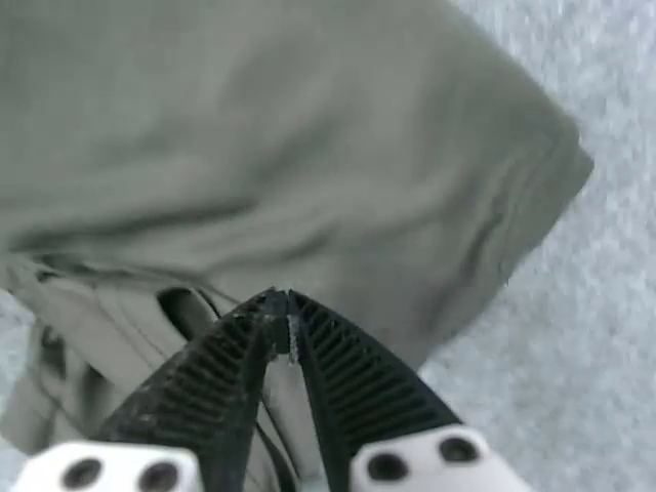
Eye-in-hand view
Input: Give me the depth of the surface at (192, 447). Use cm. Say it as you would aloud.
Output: Eight centimetres.
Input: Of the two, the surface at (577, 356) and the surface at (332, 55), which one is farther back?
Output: The surface at (577, 356).
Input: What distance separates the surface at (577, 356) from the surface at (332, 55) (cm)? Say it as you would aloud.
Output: Sixteen centimetres.
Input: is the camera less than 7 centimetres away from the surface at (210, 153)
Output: Nope.
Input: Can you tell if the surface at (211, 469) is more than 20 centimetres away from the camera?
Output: Nope.
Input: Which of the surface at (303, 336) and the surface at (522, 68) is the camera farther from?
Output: The surface at (522, 68).
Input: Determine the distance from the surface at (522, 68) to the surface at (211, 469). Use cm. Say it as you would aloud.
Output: Sixteen centimetres.
